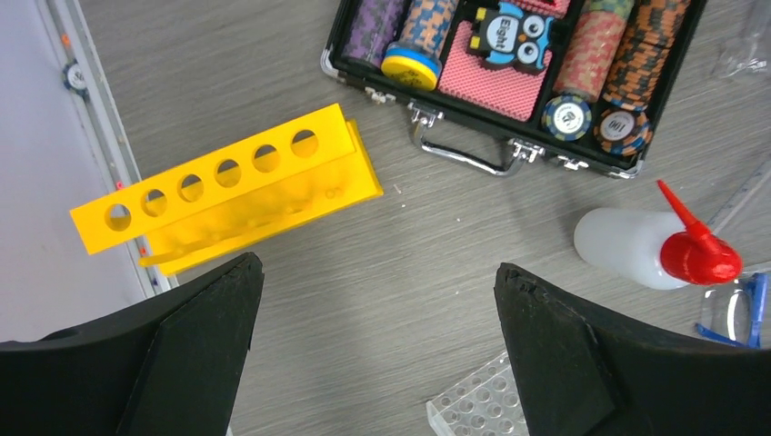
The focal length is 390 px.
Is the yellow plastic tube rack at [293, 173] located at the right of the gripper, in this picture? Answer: No
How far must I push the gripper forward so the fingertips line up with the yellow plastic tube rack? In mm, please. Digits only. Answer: 138
